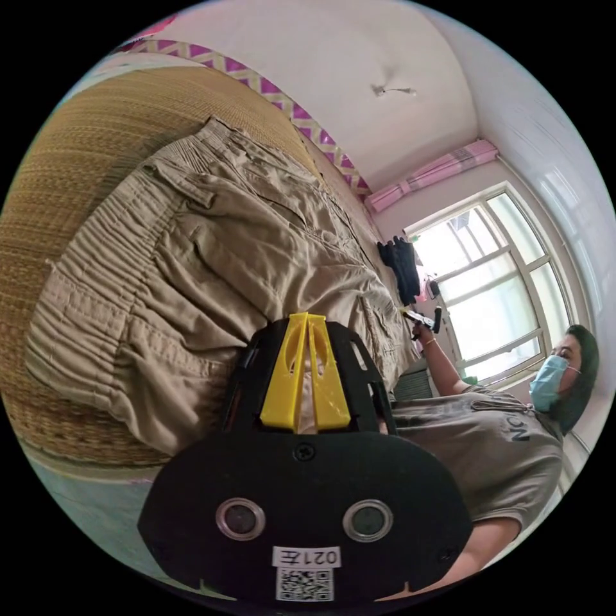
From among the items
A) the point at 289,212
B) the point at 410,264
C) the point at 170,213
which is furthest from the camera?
the point at 410,264

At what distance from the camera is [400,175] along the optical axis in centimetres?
267.5

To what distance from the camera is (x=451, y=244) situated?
2448 millimetres

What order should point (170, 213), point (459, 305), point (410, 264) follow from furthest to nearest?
1. point (459, 305)
2. point (410, 264)
3. point (170, 213)

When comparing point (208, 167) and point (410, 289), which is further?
point (410, 289)

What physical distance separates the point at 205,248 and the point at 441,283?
3315mm

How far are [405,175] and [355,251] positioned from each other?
11.099ft

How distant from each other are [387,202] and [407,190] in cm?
46.2

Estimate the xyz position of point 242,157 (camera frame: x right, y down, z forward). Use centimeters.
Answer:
(-17.4, -40.2, 33.9)

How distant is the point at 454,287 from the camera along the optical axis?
2.405 m

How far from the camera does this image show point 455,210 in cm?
227.7

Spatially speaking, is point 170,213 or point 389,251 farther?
point 389,251

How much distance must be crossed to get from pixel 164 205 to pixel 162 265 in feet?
0.327

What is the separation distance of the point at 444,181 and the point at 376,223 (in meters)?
1.662

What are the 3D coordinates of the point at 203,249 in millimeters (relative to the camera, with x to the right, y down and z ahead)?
(-138, -83, 200)

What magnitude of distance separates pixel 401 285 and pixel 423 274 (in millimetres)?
731

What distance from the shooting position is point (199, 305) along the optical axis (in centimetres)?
18.0

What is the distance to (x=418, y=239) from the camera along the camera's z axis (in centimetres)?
276.5

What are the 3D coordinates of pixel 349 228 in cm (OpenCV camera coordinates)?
(21.3, -46.5, 89.9)

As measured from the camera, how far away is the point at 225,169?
245mm

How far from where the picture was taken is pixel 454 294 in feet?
7.897

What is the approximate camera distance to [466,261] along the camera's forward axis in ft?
7.499

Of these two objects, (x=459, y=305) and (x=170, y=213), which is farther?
(x=459, y=305)
